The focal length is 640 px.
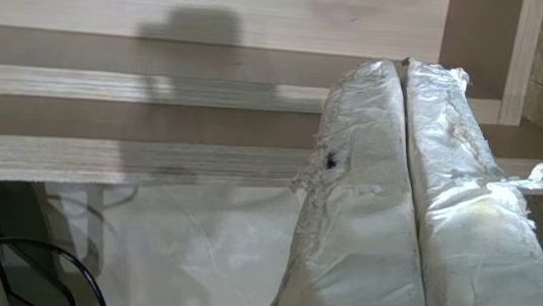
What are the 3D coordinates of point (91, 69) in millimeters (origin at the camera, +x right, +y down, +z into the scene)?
(-109, -51, 398)

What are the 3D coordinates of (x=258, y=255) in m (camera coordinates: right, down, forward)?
(-0.016, 0.133, 0.845)

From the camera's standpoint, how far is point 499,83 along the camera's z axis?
0.439 m

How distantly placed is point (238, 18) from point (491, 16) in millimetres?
194

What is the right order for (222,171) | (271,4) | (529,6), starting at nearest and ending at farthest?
1. (222,171)
2. (529,6)
3. (271,4)

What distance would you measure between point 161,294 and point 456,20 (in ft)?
1.720

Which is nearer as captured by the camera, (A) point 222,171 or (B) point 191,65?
(A) point 222,171

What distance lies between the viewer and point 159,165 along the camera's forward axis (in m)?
0.337

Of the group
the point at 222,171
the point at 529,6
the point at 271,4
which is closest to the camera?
the point at 222,171

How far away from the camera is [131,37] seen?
49.7 centimetres

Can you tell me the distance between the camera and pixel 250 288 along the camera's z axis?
861mm

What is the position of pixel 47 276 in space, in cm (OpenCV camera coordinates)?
(-20.2, 11.3, 61.1)

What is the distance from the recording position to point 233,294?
85.7cm

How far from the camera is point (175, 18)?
0.496 m

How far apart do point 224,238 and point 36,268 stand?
0.266 meters

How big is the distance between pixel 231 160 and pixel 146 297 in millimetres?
534

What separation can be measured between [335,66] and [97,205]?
396 mm

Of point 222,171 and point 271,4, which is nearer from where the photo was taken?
point 222,171

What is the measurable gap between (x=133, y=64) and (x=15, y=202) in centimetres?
27.5

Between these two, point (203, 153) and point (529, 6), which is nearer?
point (203, 153)

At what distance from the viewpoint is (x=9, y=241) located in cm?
59.3

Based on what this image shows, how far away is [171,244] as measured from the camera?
2.662ft

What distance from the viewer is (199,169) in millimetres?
339
